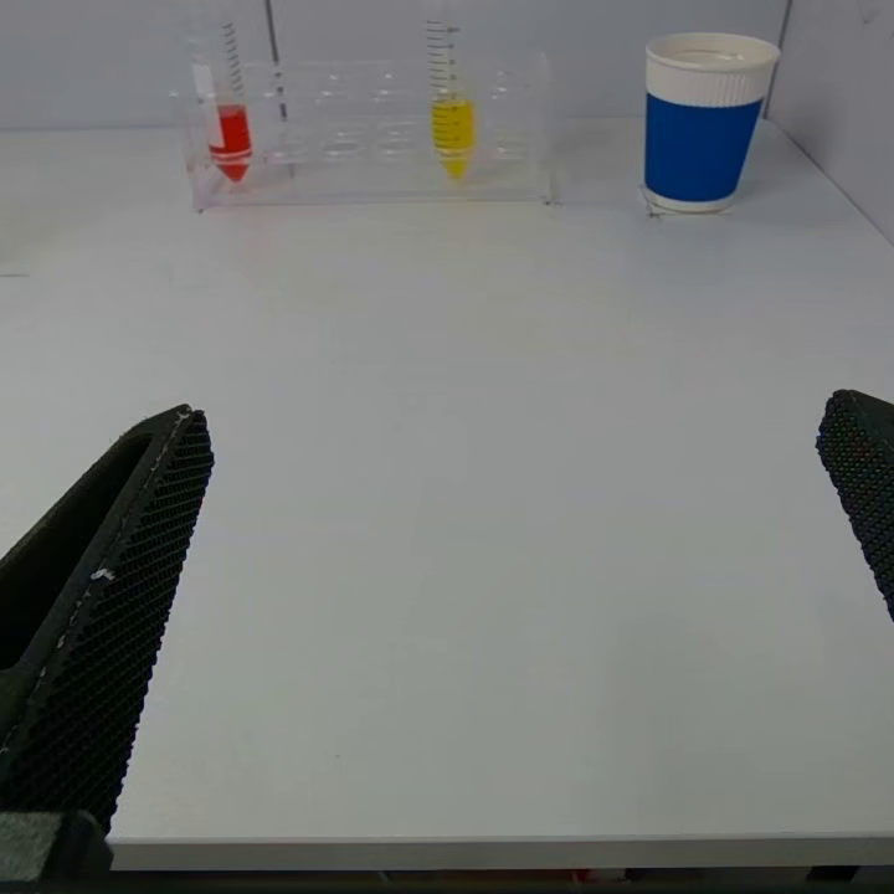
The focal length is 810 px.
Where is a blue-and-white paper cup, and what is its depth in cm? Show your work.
Position in the image: (709, 70)
Edges: (647, 121), (755, 124)
Apparent size = √((755 − 647)² + (124 − 121)²) = 108 px
Real size ≈ 6.3 cm
Depth = focal length × real size ÷ apparent size = 810 × 6.3 ÷ 108 = 47.2 cm
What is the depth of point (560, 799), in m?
0.219
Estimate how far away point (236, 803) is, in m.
0.220
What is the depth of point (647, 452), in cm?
33.2
